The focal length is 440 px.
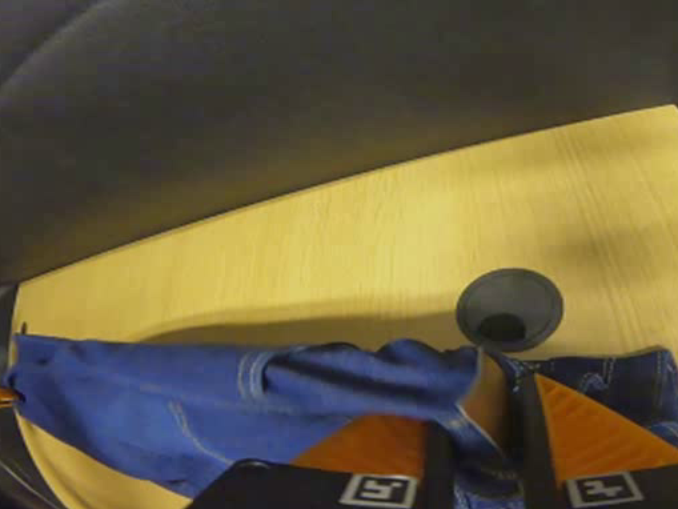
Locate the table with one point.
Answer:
[428,199]

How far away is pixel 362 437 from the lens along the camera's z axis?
0.345 feet

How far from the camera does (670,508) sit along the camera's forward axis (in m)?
0.045

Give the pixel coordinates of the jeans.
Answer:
(161, 400)

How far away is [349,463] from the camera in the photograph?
0.301ft

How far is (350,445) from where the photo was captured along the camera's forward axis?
0.101m

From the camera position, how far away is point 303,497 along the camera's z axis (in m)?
0.074

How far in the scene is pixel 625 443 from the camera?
0.245 ft

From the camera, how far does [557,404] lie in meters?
0.103
